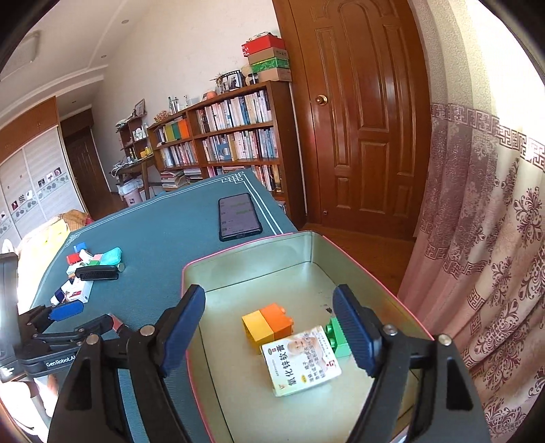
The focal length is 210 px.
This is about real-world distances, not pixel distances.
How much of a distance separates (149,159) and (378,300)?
2.492m

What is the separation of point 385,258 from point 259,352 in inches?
49.51

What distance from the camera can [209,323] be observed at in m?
0.226

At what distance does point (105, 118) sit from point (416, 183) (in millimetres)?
4947

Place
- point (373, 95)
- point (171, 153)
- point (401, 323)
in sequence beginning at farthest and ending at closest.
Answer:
point (171, 153)
point (373, 95)
point (401, 323)

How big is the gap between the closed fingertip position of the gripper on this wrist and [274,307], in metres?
0.080

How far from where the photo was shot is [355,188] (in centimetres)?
128.6

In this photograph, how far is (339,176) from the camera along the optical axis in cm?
130.7

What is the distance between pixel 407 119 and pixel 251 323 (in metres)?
1.264

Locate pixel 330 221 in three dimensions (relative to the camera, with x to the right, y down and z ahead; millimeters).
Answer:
(473, -86, 1548)

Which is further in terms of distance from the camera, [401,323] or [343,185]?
[343,185]

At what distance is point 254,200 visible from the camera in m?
0.477

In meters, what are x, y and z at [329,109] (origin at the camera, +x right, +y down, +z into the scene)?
(0.374, -0.750, 1.078)

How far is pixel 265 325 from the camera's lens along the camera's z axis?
183mm

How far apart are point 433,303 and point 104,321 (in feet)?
2.600

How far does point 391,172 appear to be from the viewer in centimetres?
108.5

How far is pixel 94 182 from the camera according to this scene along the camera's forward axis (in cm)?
372.9

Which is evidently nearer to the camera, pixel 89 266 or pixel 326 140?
pixel 89 266

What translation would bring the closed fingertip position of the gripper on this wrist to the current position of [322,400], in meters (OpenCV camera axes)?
(0.046, 0.112, 0.008)

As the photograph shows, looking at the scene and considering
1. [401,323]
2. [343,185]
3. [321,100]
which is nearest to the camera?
[401,323]

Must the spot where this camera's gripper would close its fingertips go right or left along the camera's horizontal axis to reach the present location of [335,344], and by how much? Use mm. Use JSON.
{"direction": "right", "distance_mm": 57}

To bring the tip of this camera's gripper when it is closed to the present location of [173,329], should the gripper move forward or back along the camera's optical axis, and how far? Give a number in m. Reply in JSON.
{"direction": "back", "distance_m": 0.056}

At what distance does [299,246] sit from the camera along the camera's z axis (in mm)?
283

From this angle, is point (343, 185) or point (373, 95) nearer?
point (373, 95)

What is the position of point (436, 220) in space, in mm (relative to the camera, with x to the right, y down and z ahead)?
(475, -36, 453)

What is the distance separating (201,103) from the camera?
131.1 centimetres

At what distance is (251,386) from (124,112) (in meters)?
3.692
